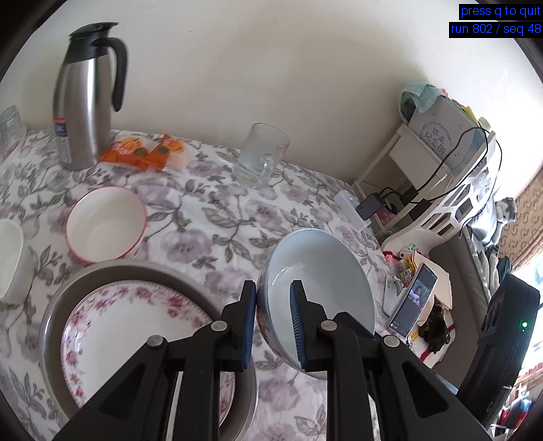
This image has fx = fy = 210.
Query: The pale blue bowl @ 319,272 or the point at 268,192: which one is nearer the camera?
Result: The pale blue bowl @ 319,272
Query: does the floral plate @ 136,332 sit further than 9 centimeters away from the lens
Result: Yes
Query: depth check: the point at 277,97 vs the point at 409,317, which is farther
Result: The point at 277,97
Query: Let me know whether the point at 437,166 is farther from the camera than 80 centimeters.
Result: No
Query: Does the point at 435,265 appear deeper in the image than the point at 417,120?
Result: Yes
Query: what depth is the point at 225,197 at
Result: 36.7 centimeters
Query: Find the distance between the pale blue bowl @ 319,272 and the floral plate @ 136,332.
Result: 20.2 centimeters
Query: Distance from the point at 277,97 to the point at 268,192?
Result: 24.0 centimeters
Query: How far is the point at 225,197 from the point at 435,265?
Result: 67.8 centimeters
